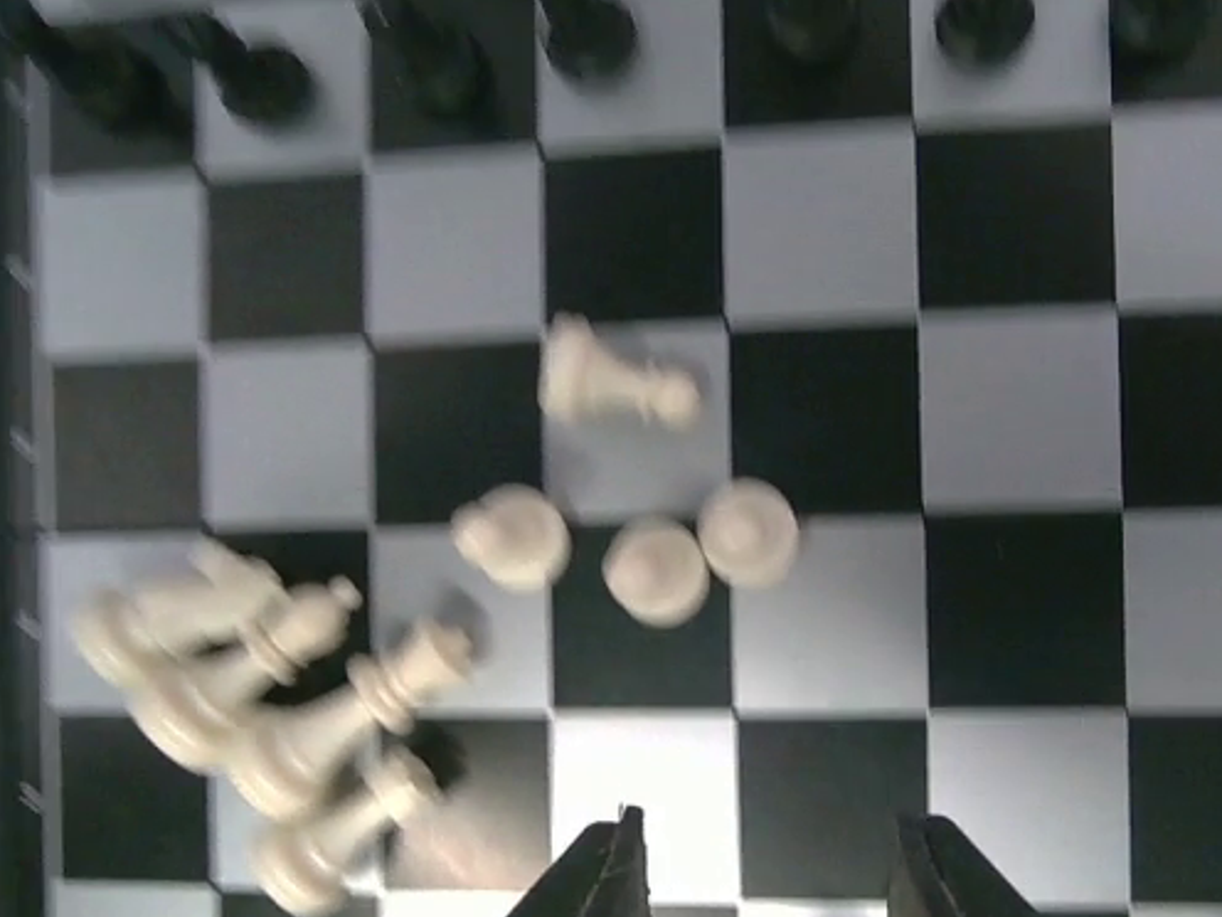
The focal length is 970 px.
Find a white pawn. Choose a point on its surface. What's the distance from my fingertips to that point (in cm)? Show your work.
Where the fingertips would meet: at (766, 868), depth ≈ 9.6 cm
White pawn: at (587, 380), depth ≈ 15.0 cm
Ahead = object depth - fingertip depth = 15.0 - 9.6 = 5.4 cm
Right of the fingertips ≈ -2.6 cm
Down from the fingertips ≈ -5.7 cm
Straight-line distance = sqrt(ahead^2 + right^2 + down^2) = sqrt(5.4^2 + (-2.6)^2 + (-5.7)^2) = 8.3 cm
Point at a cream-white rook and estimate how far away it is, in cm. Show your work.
Location: (287, 758)
Edges: (243, 793), (449, 626)
Size in the image = sqrt((449 - 243)^2 + (793 - 626)^2) = 265 px
True size ≈ 4.1 cm
Depth = focal length * true size / size in the image = 970 * 4.1 / 265 = 15.0 cm
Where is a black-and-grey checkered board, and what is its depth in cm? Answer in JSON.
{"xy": [1134, 383], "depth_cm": 15.4}
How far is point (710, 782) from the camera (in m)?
0.161
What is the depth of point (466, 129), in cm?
16.6
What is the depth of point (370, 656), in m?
0.168
